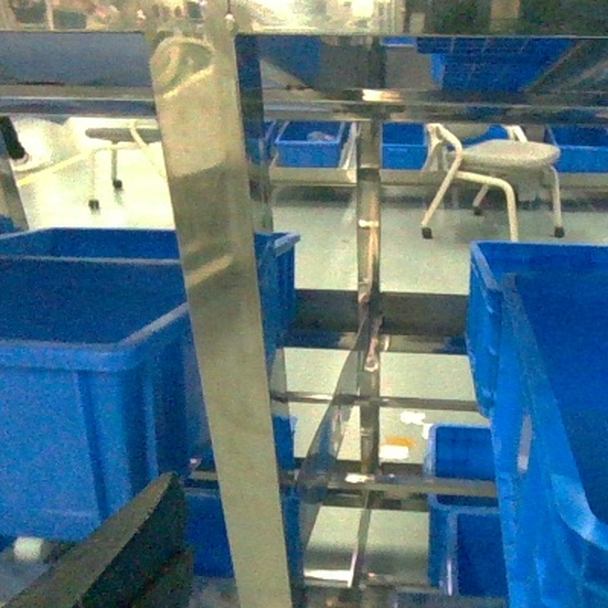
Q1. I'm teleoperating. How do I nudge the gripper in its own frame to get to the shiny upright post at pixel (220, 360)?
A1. 9.9 cm to the left; 9.9 cm down; 20.8 cm forward.

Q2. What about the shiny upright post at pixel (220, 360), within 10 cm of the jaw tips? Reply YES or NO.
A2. NO.

